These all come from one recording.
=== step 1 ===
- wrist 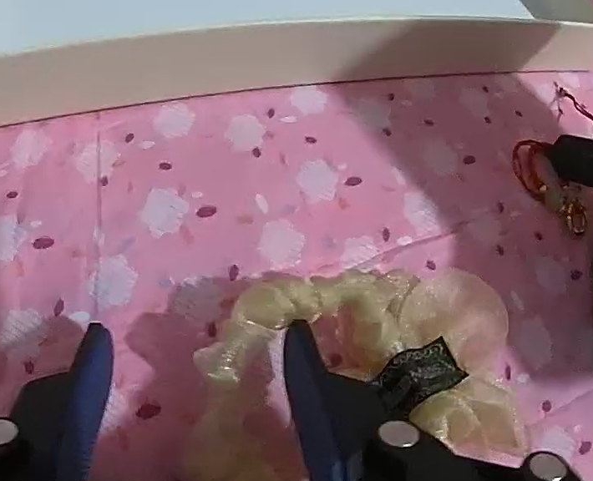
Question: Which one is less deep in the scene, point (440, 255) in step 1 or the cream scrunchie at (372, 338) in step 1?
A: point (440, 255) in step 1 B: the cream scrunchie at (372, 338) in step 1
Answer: B

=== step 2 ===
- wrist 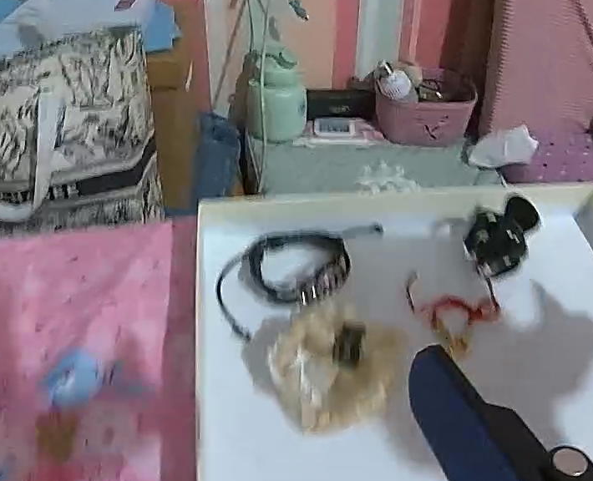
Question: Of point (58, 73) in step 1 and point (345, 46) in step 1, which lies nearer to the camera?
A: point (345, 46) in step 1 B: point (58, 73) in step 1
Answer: B

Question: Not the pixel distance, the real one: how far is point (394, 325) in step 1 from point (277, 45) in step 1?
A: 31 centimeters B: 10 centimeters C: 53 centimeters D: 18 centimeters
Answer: B

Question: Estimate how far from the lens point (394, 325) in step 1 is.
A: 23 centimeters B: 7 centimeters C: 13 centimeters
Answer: C

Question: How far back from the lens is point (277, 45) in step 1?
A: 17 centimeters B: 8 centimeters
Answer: A

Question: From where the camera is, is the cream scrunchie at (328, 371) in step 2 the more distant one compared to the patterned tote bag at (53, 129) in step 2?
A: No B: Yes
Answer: A

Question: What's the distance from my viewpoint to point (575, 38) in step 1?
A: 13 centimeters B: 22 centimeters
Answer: B

